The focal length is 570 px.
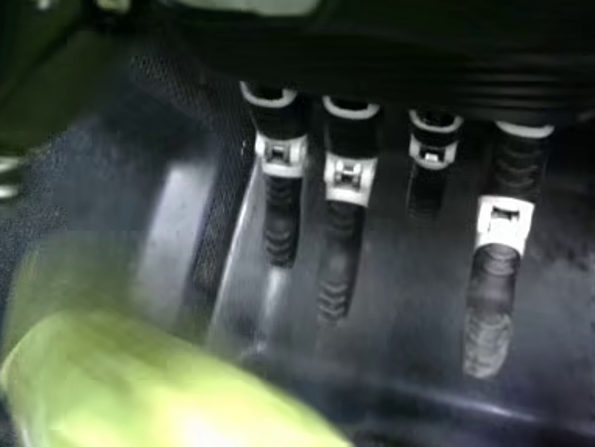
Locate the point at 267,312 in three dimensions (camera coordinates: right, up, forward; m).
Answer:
(-0.020, -0.056, 0.358)

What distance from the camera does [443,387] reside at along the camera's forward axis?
0.940 feet

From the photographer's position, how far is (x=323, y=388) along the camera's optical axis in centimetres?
32.1

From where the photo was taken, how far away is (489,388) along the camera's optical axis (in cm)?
27.3

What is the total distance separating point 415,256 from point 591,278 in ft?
0.325

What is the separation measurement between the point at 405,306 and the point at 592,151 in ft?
0.438

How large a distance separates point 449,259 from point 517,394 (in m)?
0.083

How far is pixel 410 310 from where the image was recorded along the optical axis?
31.0cm

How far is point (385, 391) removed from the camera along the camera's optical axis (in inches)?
11.90

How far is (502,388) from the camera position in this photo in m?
0.270

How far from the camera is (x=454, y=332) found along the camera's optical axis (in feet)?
0.961

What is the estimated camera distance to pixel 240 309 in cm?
35.9

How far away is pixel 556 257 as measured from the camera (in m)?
0.274

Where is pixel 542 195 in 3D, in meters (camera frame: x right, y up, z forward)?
(0.131, 0.015, 0.287)

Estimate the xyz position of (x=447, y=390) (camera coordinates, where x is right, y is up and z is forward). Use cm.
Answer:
(7.7, -8.8, 28.5)
